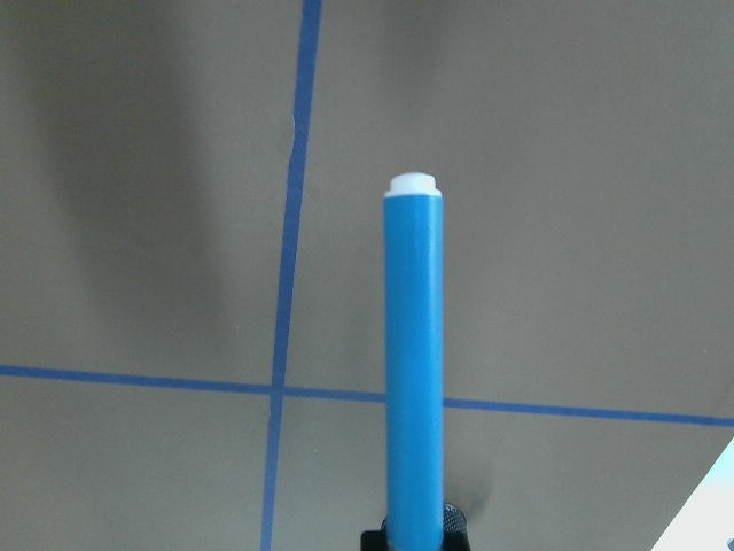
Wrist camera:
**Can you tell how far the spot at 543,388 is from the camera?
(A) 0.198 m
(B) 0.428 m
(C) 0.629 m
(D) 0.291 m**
B

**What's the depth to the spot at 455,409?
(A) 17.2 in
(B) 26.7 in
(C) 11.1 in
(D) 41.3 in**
A

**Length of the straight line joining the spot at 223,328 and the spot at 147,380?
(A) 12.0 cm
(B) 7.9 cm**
B

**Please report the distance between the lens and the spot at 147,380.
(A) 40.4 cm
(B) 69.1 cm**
A

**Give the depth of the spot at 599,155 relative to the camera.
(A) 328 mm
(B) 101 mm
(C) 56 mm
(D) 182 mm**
A

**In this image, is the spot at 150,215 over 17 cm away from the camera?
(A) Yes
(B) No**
A

